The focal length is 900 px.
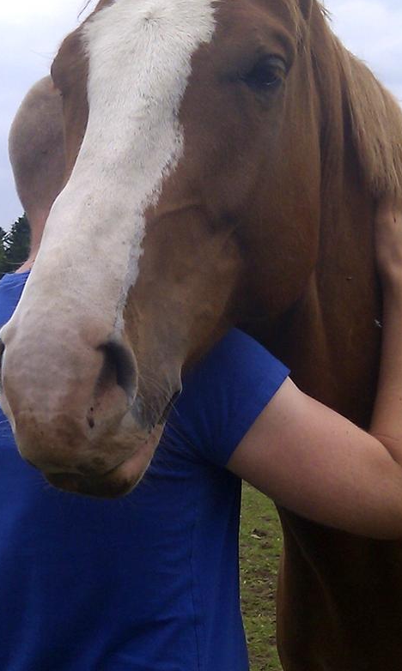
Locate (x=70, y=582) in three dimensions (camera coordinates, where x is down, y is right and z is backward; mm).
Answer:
(385, -203, -1401)

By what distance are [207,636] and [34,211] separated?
34.8 inches

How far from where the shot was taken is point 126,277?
127 centimetres

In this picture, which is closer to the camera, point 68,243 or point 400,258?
point 68,243

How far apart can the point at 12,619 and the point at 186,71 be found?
3.11 ft

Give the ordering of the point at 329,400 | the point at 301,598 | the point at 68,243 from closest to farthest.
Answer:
the point at 68,243 → the point at 329,400 → the point at 301,598

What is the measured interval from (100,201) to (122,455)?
1.24ft

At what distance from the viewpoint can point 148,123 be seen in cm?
141

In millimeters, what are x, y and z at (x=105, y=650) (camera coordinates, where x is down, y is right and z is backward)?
(494, -150, -1405)

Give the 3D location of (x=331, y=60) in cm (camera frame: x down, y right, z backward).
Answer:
(-60, 28, -197)

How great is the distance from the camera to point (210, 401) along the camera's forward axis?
4.69 feet

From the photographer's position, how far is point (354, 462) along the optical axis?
56.1 inches

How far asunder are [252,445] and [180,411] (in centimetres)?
13

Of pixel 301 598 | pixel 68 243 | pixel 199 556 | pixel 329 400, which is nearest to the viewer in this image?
pixel 68 243

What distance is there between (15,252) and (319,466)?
2451cm

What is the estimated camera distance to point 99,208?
1.30m

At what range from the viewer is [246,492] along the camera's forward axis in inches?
410

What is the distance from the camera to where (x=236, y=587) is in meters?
1.62

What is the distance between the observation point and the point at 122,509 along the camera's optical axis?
140cm

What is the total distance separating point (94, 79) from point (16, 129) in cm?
44

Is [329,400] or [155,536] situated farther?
[329,400]

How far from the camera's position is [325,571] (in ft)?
6.60

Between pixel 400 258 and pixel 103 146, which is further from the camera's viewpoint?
pixel 400 258
